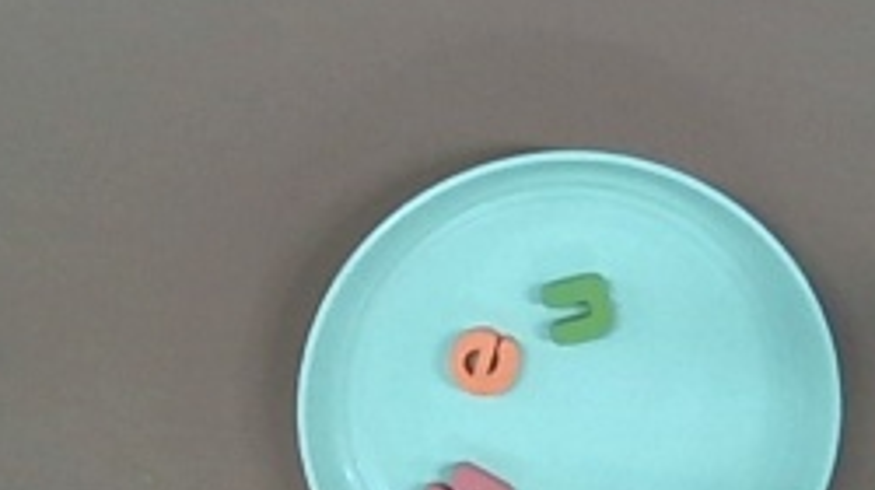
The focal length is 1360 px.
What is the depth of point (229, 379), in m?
0.522
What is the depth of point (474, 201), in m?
0.491
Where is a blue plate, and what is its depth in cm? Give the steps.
Position in the image: (663, 446)
Edge pixels: (299, 407), (838, 407)
Size in the image = 838 - 299 = 539 px
Actual size ≈ 19.8 cm
Depth = focal length · actual size / size in the image = 1360 · 19.8 / 539 = 50.0 cm
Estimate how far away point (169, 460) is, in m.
0.530
